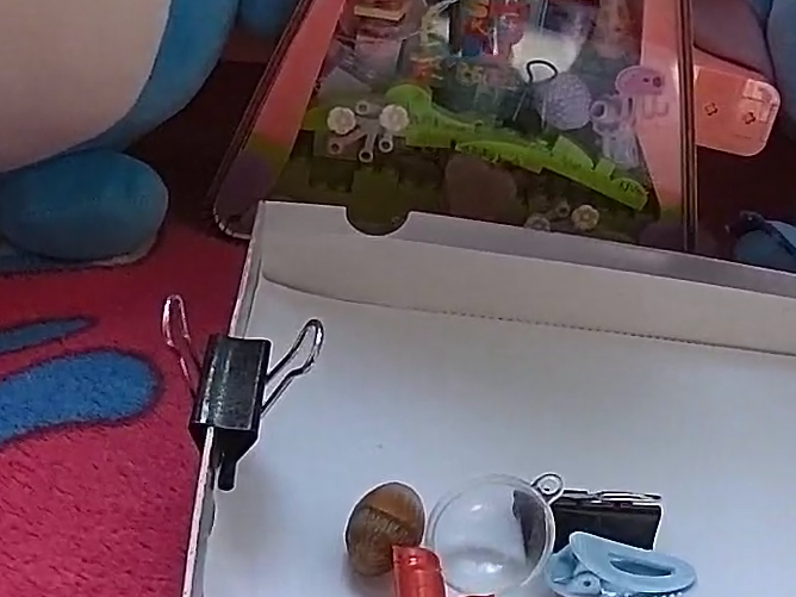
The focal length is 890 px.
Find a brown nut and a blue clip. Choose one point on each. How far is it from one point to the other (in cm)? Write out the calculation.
Brown nut: pixel (384, 528), depth ≈ 20.1 cm
Blue clip: pixel (622, 582), depth ≈ 20.7 cm
Gap across the image ≈ 5.7 cm
Depth gap = 20.7 - 20.1 = 0.6 cm
Straight-line distance = sqrt(gap across the image^2 + depth gap^2) = sqrt(5.7^2 + 0.6^2) = 5.7 cm
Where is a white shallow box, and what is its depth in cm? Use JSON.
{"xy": [717, 343], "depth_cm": 31.7}
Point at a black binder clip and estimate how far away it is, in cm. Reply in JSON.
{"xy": [610, 516], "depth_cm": 21.8}
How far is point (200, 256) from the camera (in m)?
0.298
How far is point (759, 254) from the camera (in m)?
0.323
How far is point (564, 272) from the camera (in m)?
0.294
